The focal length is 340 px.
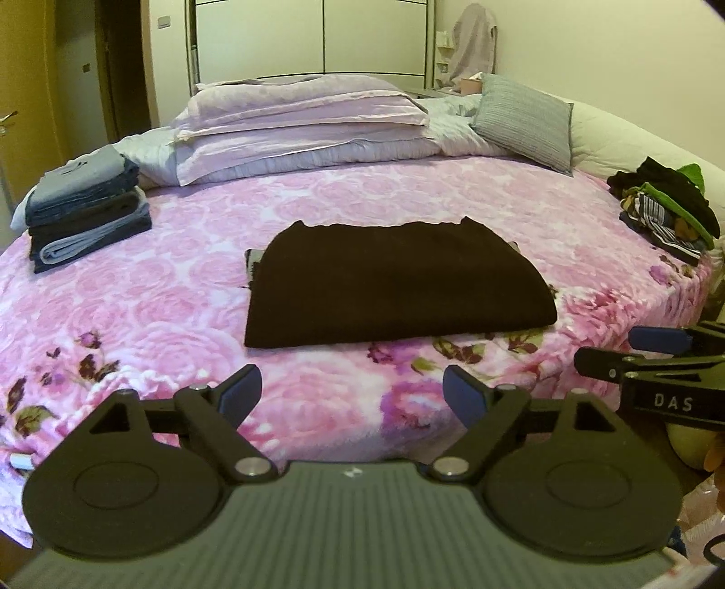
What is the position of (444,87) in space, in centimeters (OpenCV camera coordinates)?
(55.9, -126.1, 180.4)

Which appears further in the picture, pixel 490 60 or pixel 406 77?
pixel 406 77

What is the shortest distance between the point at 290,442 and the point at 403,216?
1.686 ft

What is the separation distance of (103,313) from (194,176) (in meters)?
0.48

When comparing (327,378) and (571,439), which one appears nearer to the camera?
(571,439)

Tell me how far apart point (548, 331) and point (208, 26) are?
2.18 meters

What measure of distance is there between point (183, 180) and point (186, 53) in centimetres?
140.8

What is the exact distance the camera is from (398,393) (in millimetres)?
335

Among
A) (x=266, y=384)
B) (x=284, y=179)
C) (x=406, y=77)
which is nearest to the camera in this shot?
(x=266, y=384)

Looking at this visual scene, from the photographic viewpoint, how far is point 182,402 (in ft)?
0.27

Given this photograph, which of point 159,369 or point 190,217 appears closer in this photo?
point 159,369

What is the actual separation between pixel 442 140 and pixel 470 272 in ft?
2.22

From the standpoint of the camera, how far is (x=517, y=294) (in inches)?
16.07

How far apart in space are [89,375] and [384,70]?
7.243ft

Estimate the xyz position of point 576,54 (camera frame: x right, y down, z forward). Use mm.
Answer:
(978, -1033, 972)

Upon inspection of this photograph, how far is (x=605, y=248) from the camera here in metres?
0.57

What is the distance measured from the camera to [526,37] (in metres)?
1.17

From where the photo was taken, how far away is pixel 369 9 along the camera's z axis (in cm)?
158.0

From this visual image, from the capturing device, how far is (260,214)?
686mm

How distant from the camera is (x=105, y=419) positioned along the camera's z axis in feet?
0.23

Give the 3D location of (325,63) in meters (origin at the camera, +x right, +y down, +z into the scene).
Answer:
(-0.181, -1.377, 1.738)

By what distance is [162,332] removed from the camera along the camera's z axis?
0.40 metres

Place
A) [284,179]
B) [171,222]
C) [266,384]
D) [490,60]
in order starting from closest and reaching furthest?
[266,384] < [171,222] < [284,179] < [490,60]
